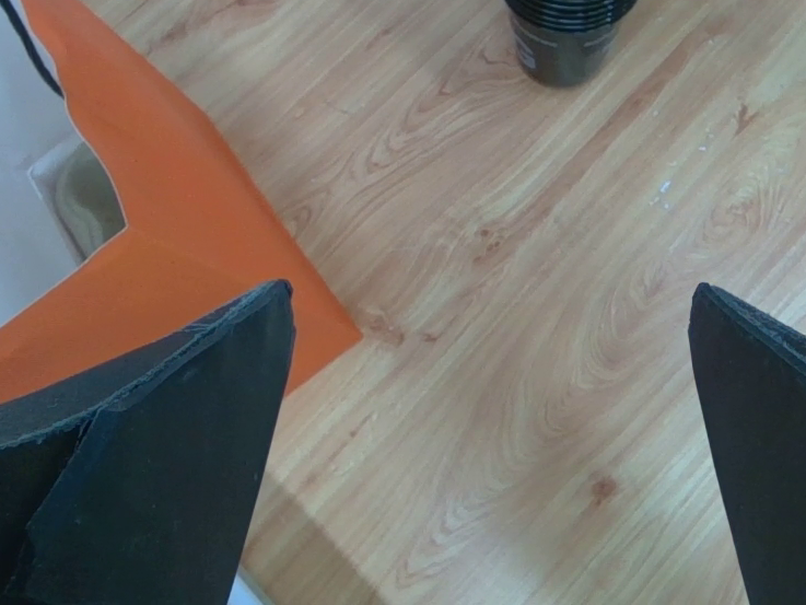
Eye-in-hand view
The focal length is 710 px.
[request] How deep is the bag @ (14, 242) relative to the fingertips, in the gripper's pointing direction, in centimetres? Round it. Number only.
[reply] 16
[request] Need to know: does aligning with the bag require a leftward move of the jaws?
[reply] Yep
